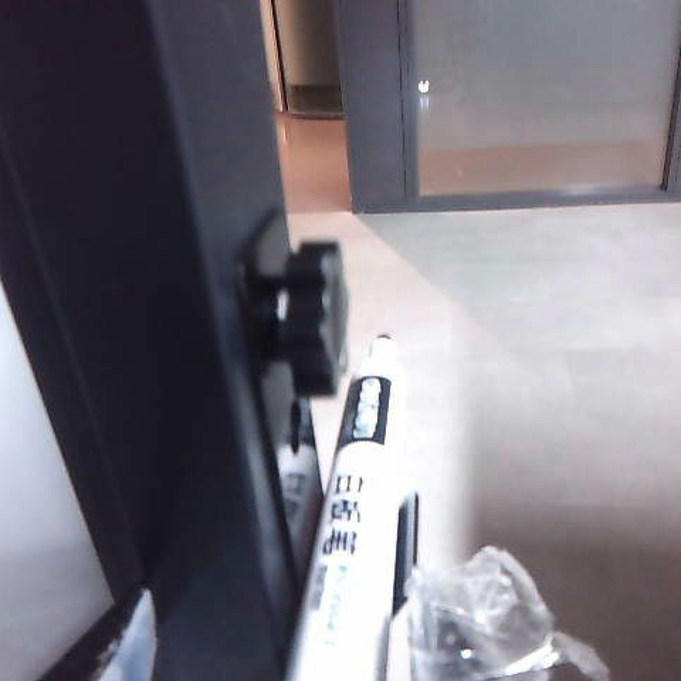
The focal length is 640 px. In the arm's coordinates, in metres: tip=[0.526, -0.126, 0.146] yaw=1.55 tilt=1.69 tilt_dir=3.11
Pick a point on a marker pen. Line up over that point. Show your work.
Marker pen: pixel (346, 525)
Spot straight below the gripper: (286, 589)
Offset right in the image ≈ 0.009 m
Offset up in the image ≈ 0.018 m
Image right, in the arm's axes = (cos(yaw), sin(yaw)) = (cos(1.55), sin(1.55)) = (0.021, 1.000)
Image up, in the arm's axes = (-sin(yaw), cos(yaw)) = (-1.000, 0.021)
Move = offset right × image right + offset up × image up = 0.009 × (0.021, 1.000) + 0.018 × (-1.000, 0.021) = (-0.018, 0.009) m
Goal = tip + move = (0.526, -0.126) + (-0.018, 0.009) = (0.508, -0.117) m
Length of the move = √((-0.018)² + 0.009²) = 0.02012 m
Lined up before the move (within 0.02 m)? 0.02012 ≥ 0.02, so no
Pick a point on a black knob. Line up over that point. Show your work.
Black knob: pixel (311, 318)
Spot straight below the gripper: (286, 589)
Offset right in the image ≈ 0.007 m
Offset up in the image ≈ 0.007 m
Image right, in the arm's axes = (cos(yaw), sin(yaw)) = (cos(1.55), sin(1.55)) = (0.021, 1.000)
Image up, in the arm's axes = (-sin(yaw), cos(yaw)) = (-1.000, 0.021)
Move = offset right × image right + offset up × image up = 0.007 × (0.021, 1.000) + 0.007 × (-1.000, 0.021) = (-0.007, 0.007) m
Goal = tip + move = (0.526, -0.126) + (-0.007, 0.007) = (0.519, -0.119) m
Length of the move = √((-0.007)² + 0.007²) = 0.010 m
Lined up before the move (within 0.02 m)? 0.010 < 0.02, so yes
